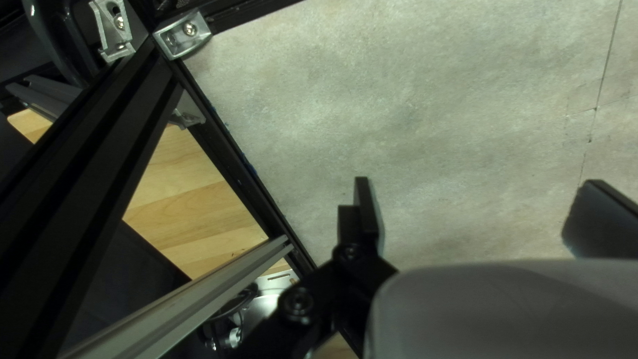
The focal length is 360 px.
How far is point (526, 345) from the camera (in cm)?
6.3
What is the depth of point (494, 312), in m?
0.07
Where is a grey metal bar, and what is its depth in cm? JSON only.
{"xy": [145, 334], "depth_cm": 16.3}
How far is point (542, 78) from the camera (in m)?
0.29
